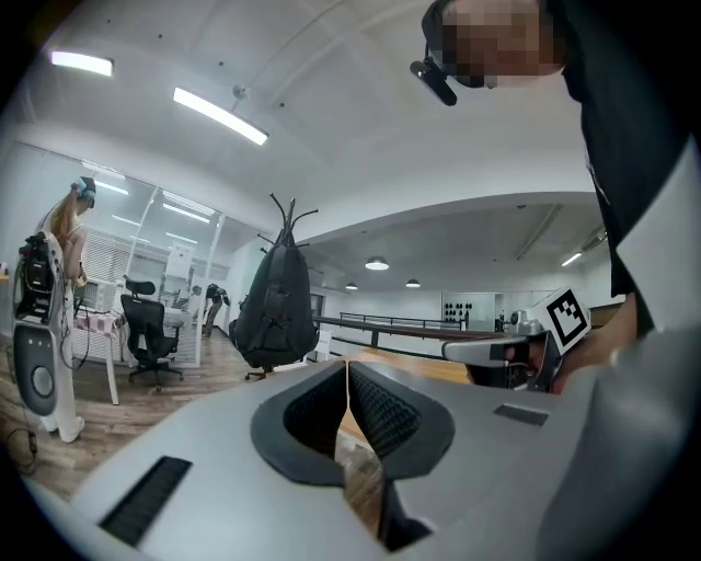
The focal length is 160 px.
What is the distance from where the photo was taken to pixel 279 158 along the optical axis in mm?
2336

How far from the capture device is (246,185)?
2.455m

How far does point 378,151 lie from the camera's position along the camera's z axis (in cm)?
203.6

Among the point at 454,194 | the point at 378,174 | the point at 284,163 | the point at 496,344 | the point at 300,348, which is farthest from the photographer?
the point at 284,163

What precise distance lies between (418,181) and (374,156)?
3.218 ft

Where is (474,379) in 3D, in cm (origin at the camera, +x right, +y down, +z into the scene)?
(16.6, 13.0, 16.6)

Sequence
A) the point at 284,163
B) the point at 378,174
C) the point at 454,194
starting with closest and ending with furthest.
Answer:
1. the point at 454,194
2. the point at 378,174
3. the point at 284,163

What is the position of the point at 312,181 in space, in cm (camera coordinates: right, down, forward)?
(-67.4, -188.7, 283.6)

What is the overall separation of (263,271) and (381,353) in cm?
125.0

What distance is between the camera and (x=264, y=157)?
2.249 meters

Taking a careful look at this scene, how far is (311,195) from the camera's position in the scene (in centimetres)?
274.2

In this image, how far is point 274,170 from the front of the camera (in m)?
2.527

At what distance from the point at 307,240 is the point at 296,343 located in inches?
84.91

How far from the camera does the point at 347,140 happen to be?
213.2cm

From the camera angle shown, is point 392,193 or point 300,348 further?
point 392,193

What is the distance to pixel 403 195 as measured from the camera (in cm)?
162.2

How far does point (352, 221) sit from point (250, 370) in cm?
262.8

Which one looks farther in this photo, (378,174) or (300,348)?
(378,174)

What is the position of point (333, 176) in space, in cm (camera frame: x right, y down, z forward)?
(-24.5, -173.5, 250.1)

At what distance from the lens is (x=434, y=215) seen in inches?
59.98

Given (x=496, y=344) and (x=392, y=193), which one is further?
(x=392, y=193)

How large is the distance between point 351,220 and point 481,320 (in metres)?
7.810

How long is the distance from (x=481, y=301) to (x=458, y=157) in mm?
7443
